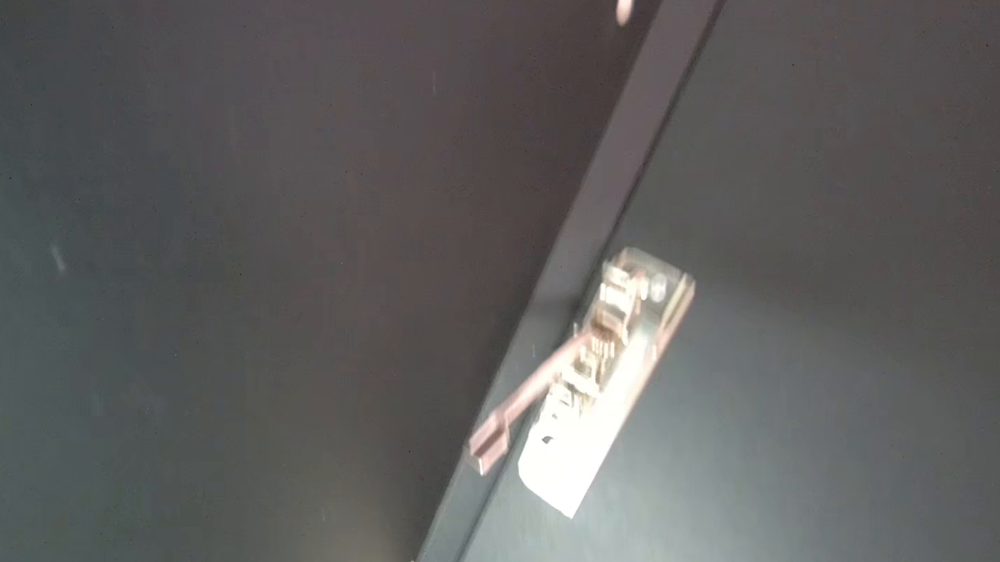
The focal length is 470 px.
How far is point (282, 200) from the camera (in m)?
0.111
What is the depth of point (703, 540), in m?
0.174
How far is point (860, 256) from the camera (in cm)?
14.5
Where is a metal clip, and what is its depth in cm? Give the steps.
Location: (590, 380)
Endpoints: (521, 477), (645, 253)
Span in the image = sqrt((645 - 521)**2 + (477 - 253)**2) = 256 px
Actual span ~ 10.1 cm
Distance = focal length * actual span / span in the image = 470 * 10.1 / 256 = 18.5 cm
